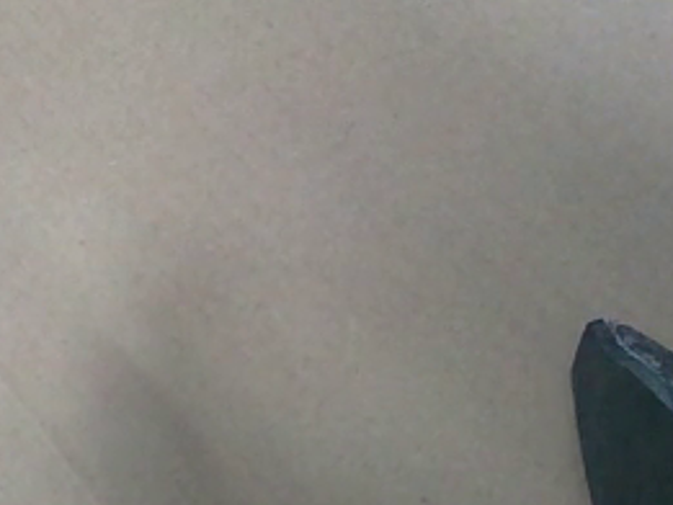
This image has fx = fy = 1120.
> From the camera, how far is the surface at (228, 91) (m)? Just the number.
0.184
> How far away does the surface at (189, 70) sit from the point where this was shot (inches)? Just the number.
7.4
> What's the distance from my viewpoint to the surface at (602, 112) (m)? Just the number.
0.158
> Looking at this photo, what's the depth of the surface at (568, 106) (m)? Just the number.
0.160
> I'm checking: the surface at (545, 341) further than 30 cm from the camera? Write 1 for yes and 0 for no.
0
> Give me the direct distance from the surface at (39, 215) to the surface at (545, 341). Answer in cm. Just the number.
9.3
